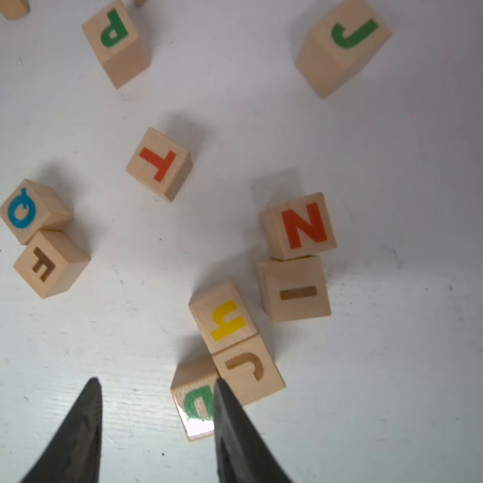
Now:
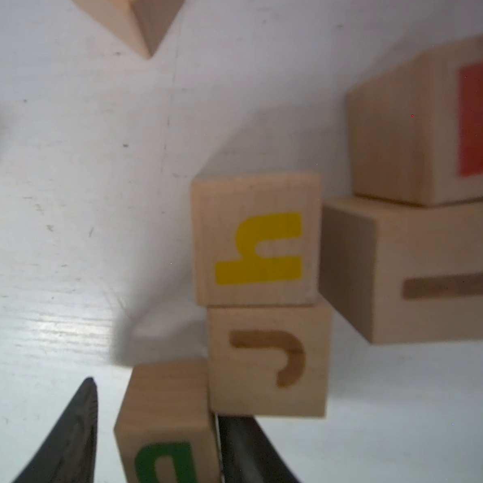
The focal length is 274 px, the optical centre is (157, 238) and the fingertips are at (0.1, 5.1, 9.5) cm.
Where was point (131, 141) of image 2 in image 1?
[163, 237]
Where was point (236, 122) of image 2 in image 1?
[212, 227]
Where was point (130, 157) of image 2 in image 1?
[162, 245]
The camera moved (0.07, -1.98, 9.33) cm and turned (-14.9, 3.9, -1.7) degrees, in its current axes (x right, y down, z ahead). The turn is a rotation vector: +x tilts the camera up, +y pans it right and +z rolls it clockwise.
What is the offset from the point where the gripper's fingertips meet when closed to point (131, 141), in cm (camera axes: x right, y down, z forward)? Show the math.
In image 1: (163, 237)
Lens distortion: small, but non-square pixels can throw off triangulation
Estimated depth ≈ 9.2 cm
Right of the camera ≈ -0.9 cm
Down from the camera ≈ -3.0 cm
From the fingertips = (right, down, depth) − fingertips = (-0.9, -3.0, 9.2) − (0.1, 5.1, 9.5) = (-1.0, -8.1, -0.3) cm
Between the fingers? no
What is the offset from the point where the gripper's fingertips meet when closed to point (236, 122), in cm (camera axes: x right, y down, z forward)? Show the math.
In image 1: (212, 227)
Lens distortion: small
Without the rotation = (212, 227) rotated by (14.9, -3.9, 1.7) degrees = (196, 155)
Disparity in x = 196 − 236 = -40 px
Pixels from centre = 196 − 157 = 39 px
Depth = (focal length × move right − pixels from centre × move ahead) ÷ disparity = (274 × 0.07 − 39 × 9.33) ÷ (-40) = (19.18 − 363.87) ÷ (-40) = -344.69 ÷ (-40) = 8.6 cm
Right of the camera ≈ 2.5 cm
Down from the camera ≈ -3.4 cm
From the fingertips = (right, down, depth) − fingertips = (2.5, -3.4, 8.6) − (0.1, 5.1, 9.5) = (2.4, -8.5, -0.9) cm
Between the fingers? no
